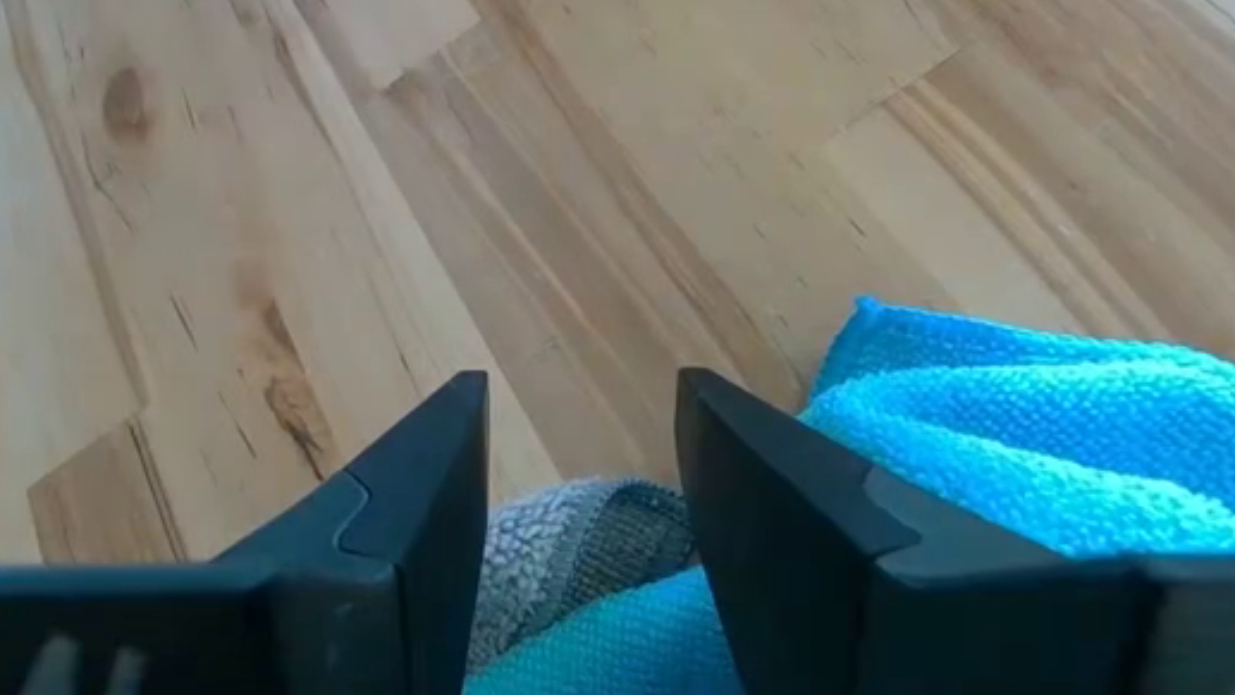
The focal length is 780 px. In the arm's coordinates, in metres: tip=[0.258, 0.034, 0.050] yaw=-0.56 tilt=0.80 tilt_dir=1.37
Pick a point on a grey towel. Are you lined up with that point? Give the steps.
Grey towel: at (562, 538)
Going straight down, the gripper lands at: (666, 459)
Error right in the image ~ -0.015 m
Error up in the image ~ -0.017 m
Image right, in the arm's axes = (cos(yaw), sin(yaw)) = (cos(-0.56), sin(-0.56)) = (0.847, -0.531)
Image up, in the arm's axes = (-sin(yaw), cos(yaw)) = (0.531, 0.847)
Move = error right * image right + error up * image up = -0.015 * (0.847, -0.531) + (-0.017) * (0.531, 0.847) = (-0.022, -0.006) m
Goal = tip + move = (0.258, 0.034) + (-0.022, -0.006) = (0.236, 0.028) m
Length of the move = sqrt((-0.022)**2 + (-0.006)**2) = 0.023 m
Lined up (within 0.02 m)? 0.023 >= 0.02, so no
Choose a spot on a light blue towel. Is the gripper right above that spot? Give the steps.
Light blue towel: at (1045, 433)
Going straight down, the gripper lands at: (666, 459)
Error right in the image ~ 0.064 m
Error up in the image ~ -0.002 m
Image right, in the arm's axes = (cos(yaw), sin(yaw)) = (cos(-0.56), sin(-0.56)) = (0.847, -0.531)
Image up, in the arm's axes = (-sin(yaw), cos(yaw)) = (0.531, 0.847)
Move = error right * image right + error up * image up = 0.064 * (0.847, -0.531) + (-0.002) * (0.531, 0.847) = (0.053, -0.036) m
Goal = tip + move = (0.258, 0.034) + (0.053, -0.036) = (0.311, -0.002) m
Length of the move = sqrt(0.053**2 + (-0.036)**2) = 0.064 m
Lined up (within 0.02 m)? 0.064 >= 0.02, so no
